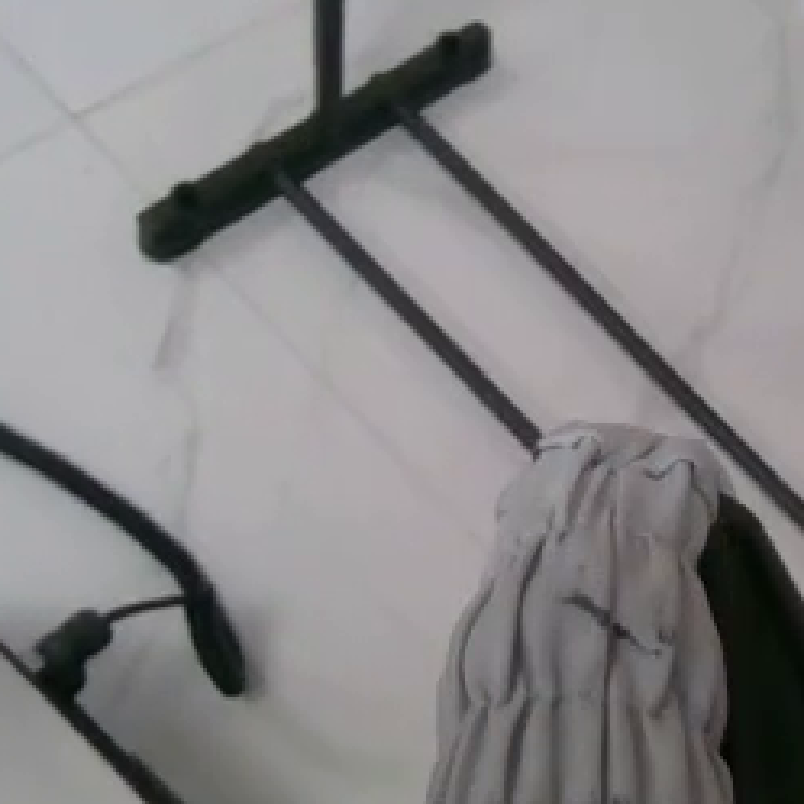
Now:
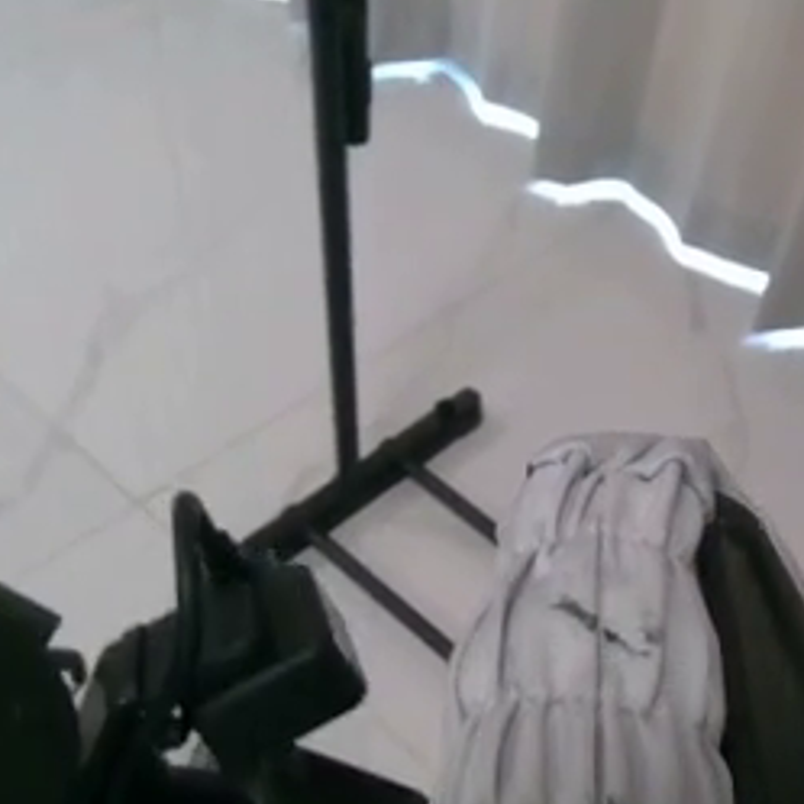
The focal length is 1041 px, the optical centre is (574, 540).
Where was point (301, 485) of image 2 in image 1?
[273, 120]
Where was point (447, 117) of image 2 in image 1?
out of view
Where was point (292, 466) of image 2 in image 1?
[262, 95]
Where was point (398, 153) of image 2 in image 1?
out of view
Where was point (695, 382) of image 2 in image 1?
[743, 49]
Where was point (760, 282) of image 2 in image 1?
out of view
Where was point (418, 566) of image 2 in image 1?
[405, 233]
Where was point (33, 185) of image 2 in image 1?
out of view
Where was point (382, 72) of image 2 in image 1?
out of view
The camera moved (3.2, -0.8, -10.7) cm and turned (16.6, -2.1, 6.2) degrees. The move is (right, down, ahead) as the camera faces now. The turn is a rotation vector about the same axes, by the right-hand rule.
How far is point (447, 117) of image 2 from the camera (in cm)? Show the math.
In image 1: out of view, so can't triangulate
Estimated depth ≈ 160.5 cm
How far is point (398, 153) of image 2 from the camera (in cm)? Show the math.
In image 1: out of view, so can't triangulate
Estimated depth ≈ 153.9 cm
